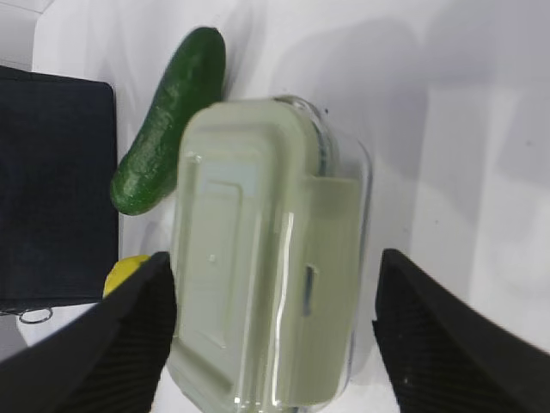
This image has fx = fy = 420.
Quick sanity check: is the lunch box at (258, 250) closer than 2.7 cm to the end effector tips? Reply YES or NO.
NO
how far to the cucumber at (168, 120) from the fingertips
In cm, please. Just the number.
19.3
